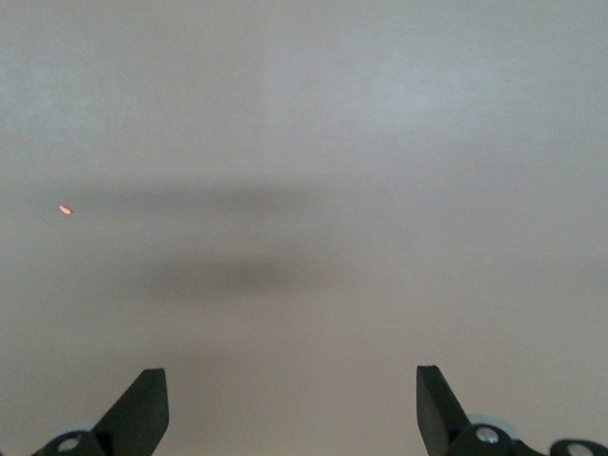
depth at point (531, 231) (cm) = 45.7
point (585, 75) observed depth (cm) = 41.6
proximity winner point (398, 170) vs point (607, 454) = point (607, 454)
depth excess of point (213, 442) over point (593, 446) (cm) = 45.0
